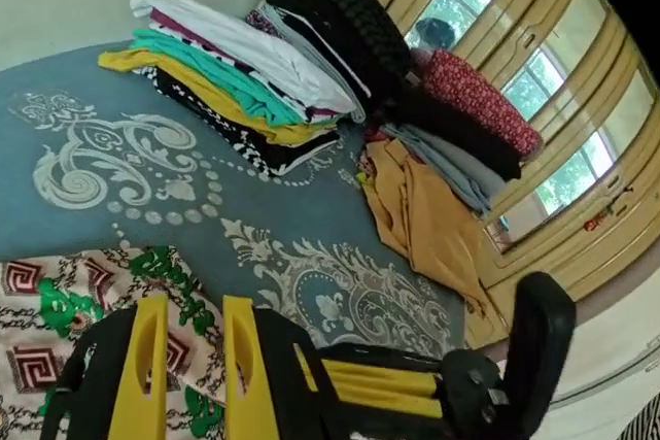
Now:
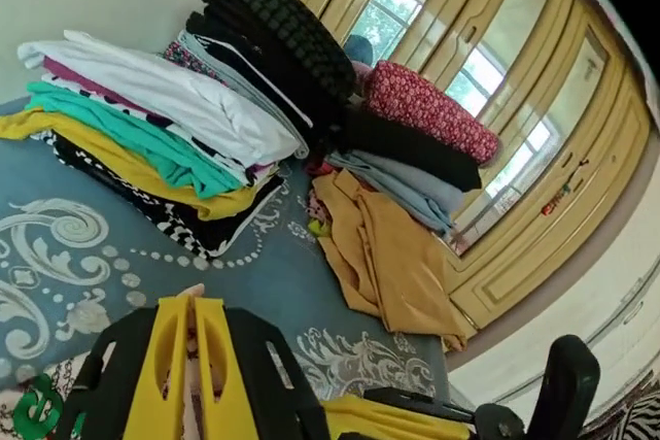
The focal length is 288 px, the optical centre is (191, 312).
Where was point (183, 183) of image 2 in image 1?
[258, 115]
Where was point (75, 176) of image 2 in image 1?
[170, 103]
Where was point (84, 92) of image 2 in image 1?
[186, 40]
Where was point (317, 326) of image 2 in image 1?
[351, 243]
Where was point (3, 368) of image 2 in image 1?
[116, 207]
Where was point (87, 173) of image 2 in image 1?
[179, 102]
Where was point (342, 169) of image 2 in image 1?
[394, 138]
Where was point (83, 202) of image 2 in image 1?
[178, 121]
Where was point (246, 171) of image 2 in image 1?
[306, 110]
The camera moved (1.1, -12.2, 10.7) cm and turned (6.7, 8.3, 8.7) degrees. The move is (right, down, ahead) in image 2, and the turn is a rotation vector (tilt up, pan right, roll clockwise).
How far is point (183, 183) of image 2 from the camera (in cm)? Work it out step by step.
Same point in image 1: (258, 115)
Lens distortion: too large to triangulate
Depth ≈ 34.0 cm
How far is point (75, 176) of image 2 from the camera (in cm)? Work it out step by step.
Same point in image 1: (170, 103)
Lens distortion: too large to triangulate
Depth ≈ 39.5 cm
